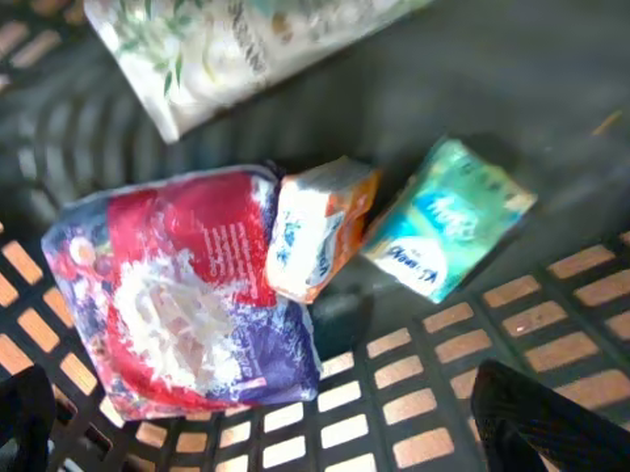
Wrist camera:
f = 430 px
<question>For a 3.3 cm opening, is the green packet at (444, 223) narrow enough?</question>
<answer>No</answer>
<question>Before I go further, how long is the green packet at (444, 223)?</question>
<answer>7.2 cm</answer>
<question>The green packet at (444, 223) — depth?</question>
<answer>21.0 cm</answer>
